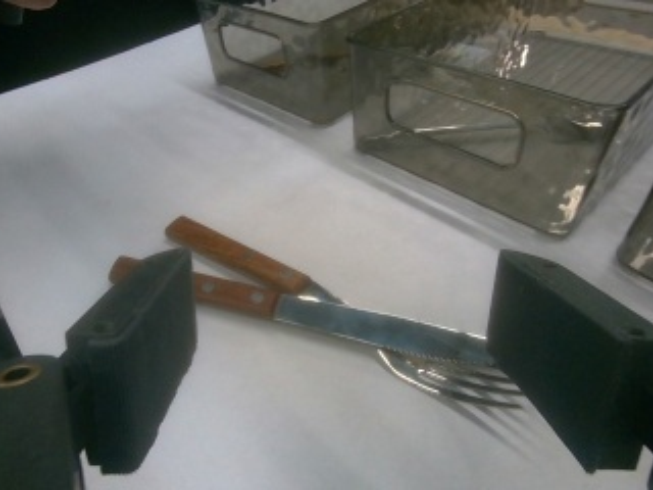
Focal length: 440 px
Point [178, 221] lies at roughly 26 centimeters from the camera.
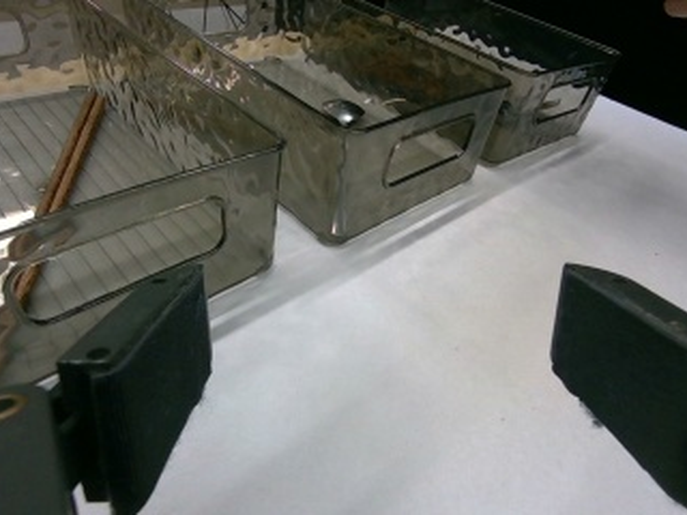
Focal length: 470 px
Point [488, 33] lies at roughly 49 centimeters from the camera.
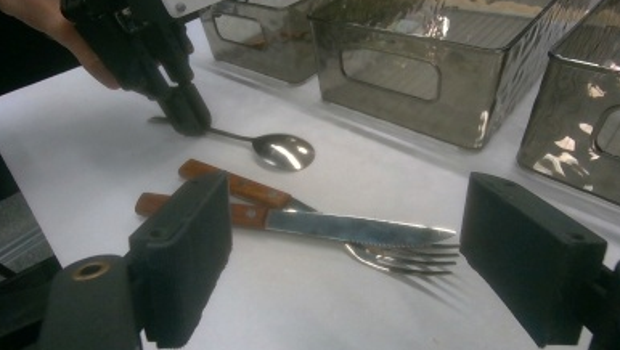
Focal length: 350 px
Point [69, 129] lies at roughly 35 centimeters from the camera.
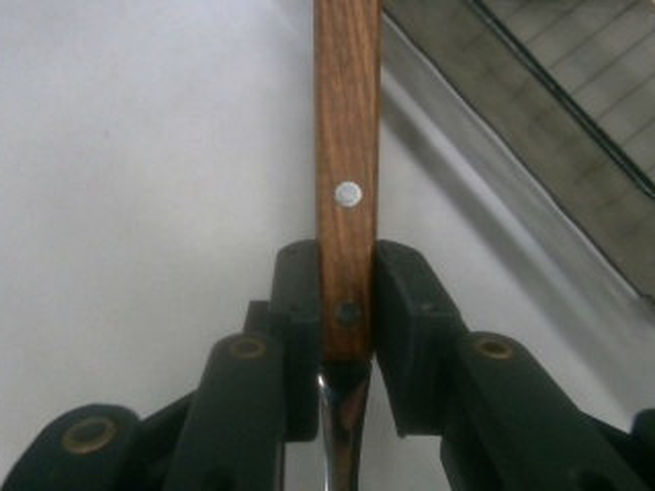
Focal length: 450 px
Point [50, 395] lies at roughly 12 centimeters from the camera.
